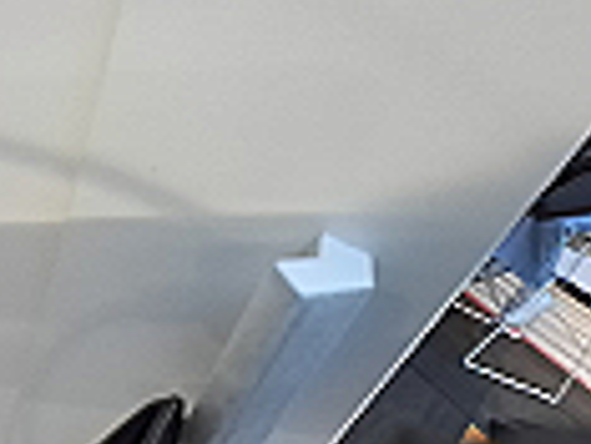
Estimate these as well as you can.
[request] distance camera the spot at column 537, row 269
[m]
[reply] 2.044 m.
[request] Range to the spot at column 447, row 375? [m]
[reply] 2.059 m.
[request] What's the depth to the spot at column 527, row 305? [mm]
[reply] 2119 mm.
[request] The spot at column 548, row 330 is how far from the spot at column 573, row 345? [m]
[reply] 0.160 m.
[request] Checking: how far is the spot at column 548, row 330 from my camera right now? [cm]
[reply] 284.7 cm.
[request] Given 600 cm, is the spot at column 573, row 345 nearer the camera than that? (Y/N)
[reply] Y.
